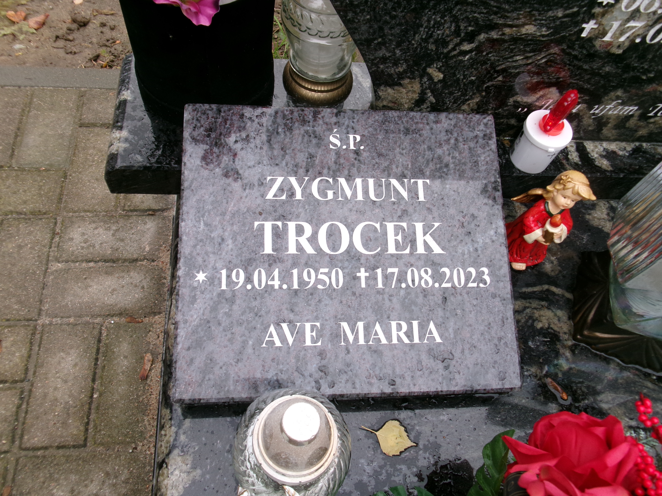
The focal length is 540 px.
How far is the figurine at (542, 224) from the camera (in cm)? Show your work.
Endpoints: (507, 242), (595, 197)
Physical span ≈ 13.3 cm
Apparent span = sqrt((595 - 507)^2 + (242 - 197)^2) = 99 px
Depth = focal length * physical span / apparent span = 540 * 13.3 / 99 = 72.5 cm
